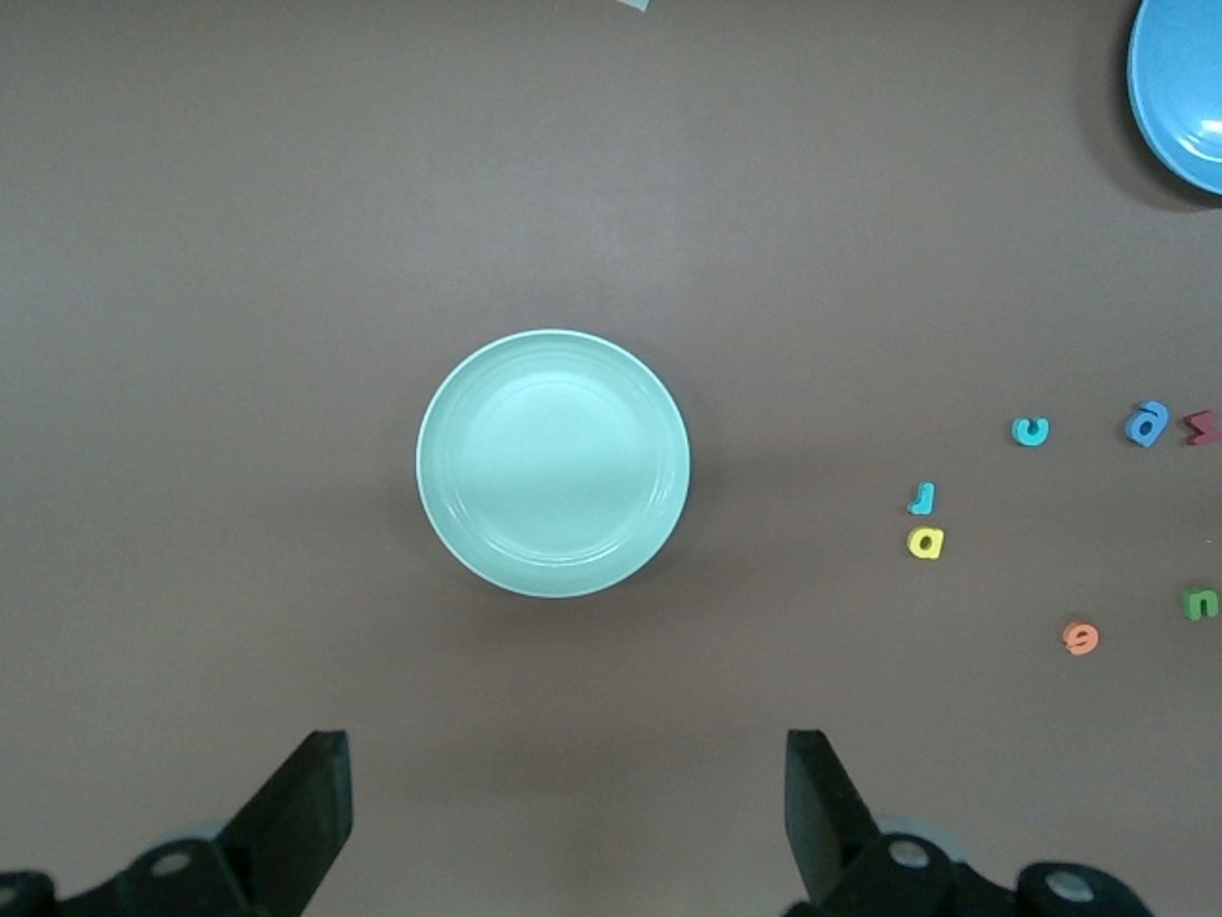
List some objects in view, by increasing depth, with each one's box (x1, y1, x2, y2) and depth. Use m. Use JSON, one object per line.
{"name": "mint green plate", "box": [416, 331, 689, 598], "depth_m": 0.557}
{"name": "blue letter", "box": [1012, 416, 1050, 447], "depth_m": 0.570}
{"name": "blue letter", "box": [1125, 401, 1169, 447], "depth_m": 0.571}
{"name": "blue letter", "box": [907, 481, 936, 516], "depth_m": 0.575}
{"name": "yellow letter", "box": [907, 527, 945, 560], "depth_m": 0.584}
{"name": "orange letter", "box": [1062, 623, 1100, 655], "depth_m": 0.599}

